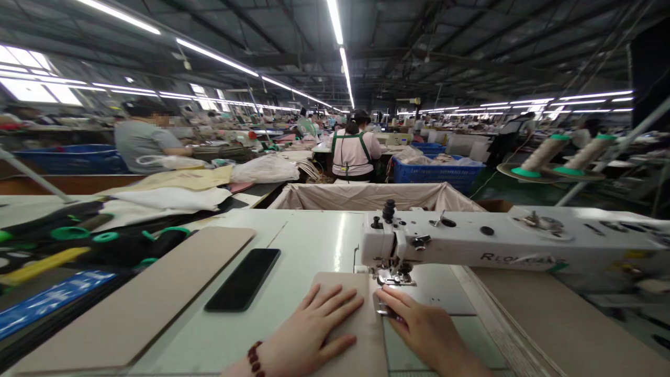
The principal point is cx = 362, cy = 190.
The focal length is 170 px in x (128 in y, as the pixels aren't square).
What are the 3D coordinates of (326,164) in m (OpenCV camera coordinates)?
(-0.472, -0.449, 2.179)

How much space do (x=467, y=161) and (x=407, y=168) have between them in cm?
55.3

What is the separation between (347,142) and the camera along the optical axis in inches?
51.68

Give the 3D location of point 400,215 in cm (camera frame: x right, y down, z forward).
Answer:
(6.7, 5.9, 29.1)

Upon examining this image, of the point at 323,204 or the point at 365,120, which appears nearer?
the point at 323,204

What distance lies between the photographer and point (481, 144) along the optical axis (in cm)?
385.3

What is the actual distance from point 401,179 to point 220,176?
4.015 feet

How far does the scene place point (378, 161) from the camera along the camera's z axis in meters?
1.852

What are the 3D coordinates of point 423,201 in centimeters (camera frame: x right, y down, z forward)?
(38.1, 9.9, 104.8)

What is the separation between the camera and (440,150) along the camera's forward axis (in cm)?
231.9

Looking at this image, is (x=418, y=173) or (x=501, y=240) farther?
(x=418, y=173)

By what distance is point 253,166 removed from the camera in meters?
0.918

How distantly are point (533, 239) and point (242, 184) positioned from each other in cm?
106.8

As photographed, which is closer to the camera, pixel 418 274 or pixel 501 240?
pixel 501 240

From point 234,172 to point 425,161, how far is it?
1.257 meters

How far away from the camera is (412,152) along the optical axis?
130.4 centimetres

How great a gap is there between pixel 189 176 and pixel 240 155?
34.8cm

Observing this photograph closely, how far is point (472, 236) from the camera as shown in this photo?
0.241 metres

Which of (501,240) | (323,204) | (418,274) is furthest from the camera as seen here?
(323,204)

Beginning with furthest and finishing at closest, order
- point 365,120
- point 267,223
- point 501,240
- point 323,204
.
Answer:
point 365,120 > point 323,204 > point 267,223 > point 501,240

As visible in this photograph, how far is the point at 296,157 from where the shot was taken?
1.414 m

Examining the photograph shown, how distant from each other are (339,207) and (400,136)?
4.068 feet

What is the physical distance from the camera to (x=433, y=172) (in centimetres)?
136.2
